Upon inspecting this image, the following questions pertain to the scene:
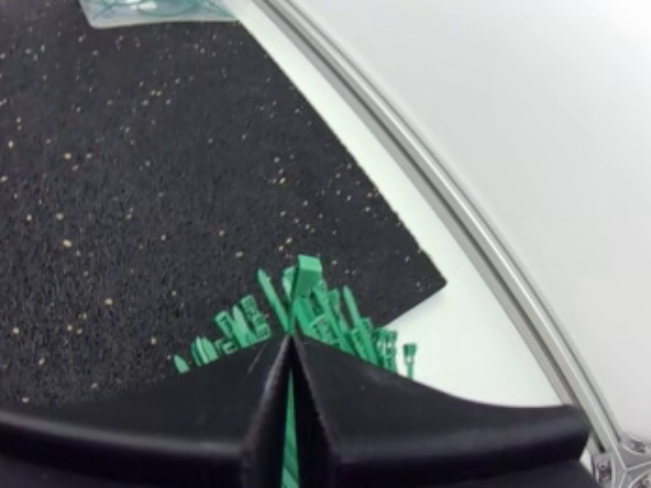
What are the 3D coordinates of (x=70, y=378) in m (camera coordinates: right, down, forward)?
(-0.166, 0.091, 0.234)

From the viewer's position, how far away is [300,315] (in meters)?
0.242

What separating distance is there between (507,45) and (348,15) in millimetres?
263

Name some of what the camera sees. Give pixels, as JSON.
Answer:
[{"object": "thin green tie", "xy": [289, 479]}]

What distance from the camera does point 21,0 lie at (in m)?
0.395

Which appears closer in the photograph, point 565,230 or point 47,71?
point 47,71

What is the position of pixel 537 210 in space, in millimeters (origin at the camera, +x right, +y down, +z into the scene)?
(258, -39, 469)

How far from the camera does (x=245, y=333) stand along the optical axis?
22.3 centimetres

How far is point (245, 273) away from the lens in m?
0.342

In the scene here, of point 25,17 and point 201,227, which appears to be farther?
point 25,17

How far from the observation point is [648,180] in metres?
0.355

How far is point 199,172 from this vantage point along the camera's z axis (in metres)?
0.378

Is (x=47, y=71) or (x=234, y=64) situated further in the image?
(x=234, y=64)

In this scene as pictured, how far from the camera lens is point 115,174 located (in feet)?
1.093

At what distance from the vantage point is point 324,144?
0.481m

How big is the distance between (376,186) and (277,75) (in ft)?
0.641

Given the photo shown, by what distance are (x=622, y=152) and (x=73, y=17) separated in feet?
2.205

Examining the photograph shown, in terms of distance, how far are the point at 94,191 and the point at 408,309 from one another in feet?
0.996
